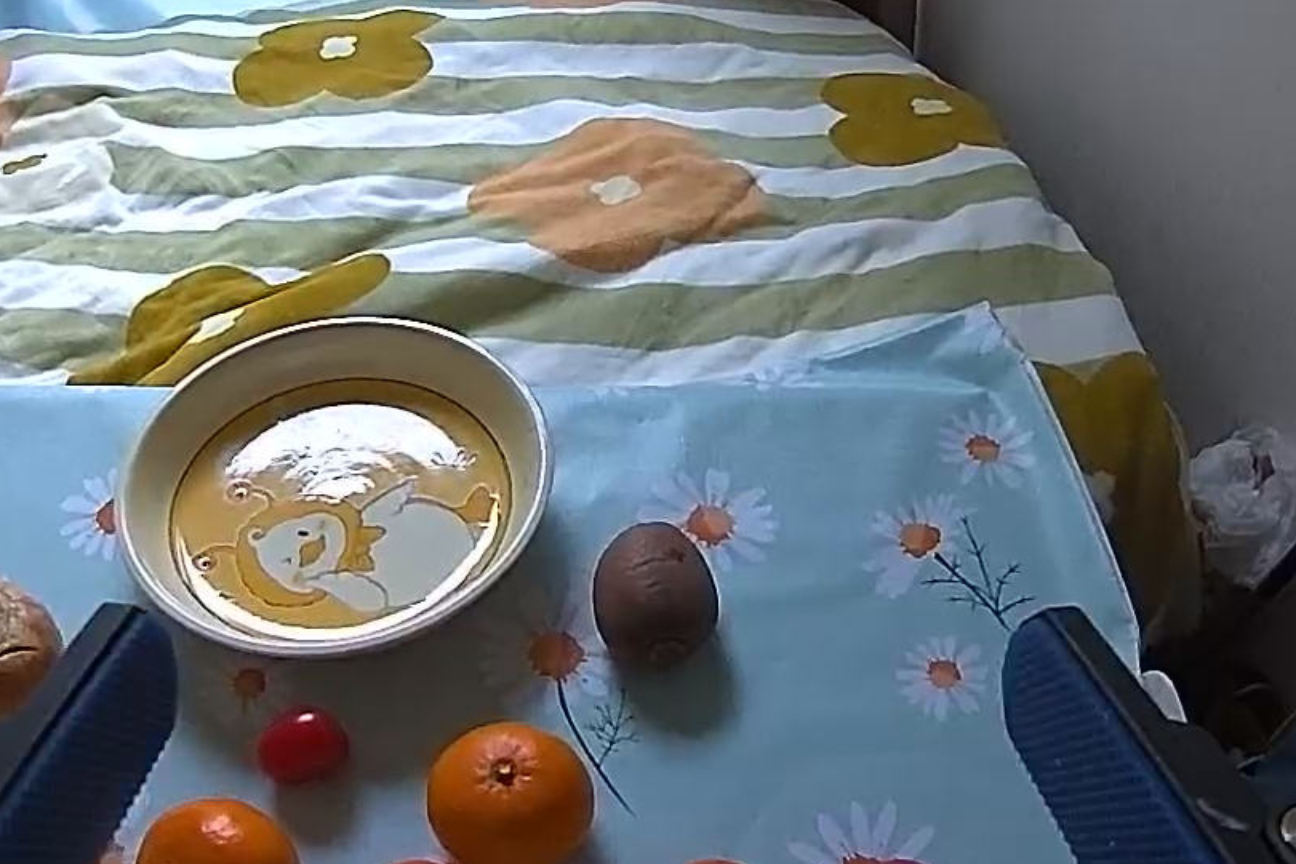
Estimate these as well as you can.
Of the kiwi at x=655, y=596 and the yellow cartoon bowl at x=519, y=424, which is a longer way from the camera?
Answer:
yellow cartoon bowl
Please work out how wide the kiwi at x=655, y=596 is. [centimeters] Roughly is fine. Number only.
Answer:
5
